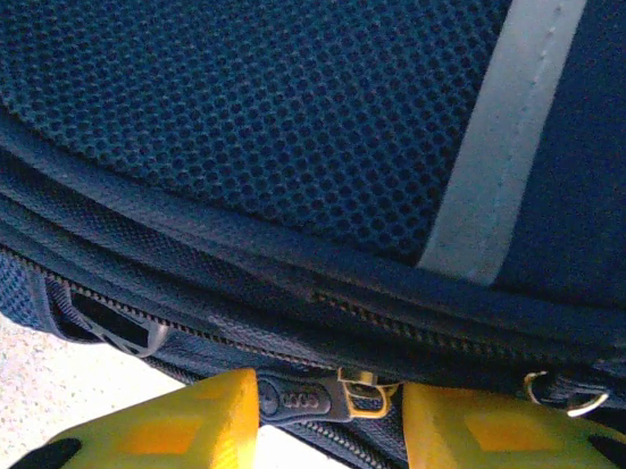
How far is pixel (350,237) from where the picture was taken?
~7.0 cm
Order pixel (61,378) and pixel (133,304) by distance to the camera: which is closest?
pixel (133,304)
Which is farther away in this picture, pixel (270,363) or pixel (556,313)?
pixel (270,363)
